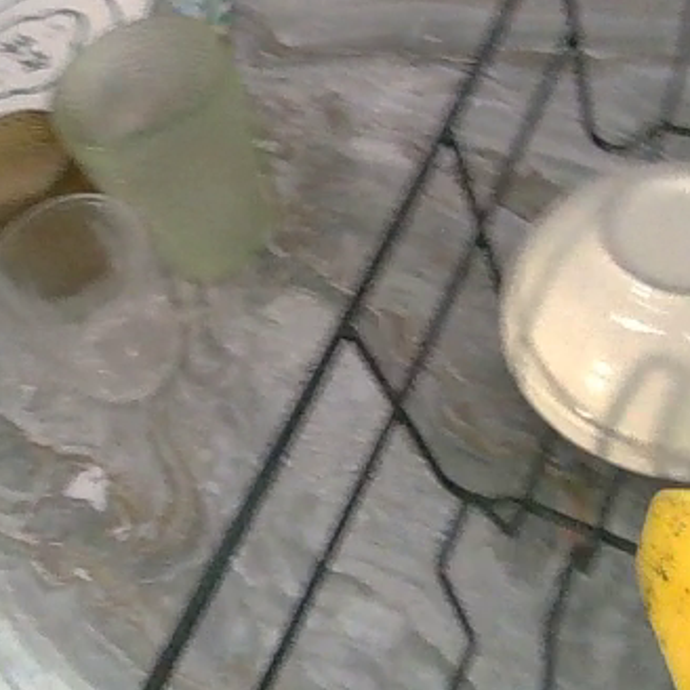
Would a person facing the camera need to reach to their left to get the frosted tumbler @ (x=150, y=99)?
no
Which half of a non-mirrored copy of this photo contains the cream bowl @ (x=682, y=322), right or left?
right
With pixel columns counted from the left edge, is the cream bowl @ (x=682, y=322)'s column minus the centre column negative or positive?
positive
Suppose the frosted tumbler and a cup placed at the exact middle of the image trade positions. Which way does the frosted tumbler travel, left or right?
right
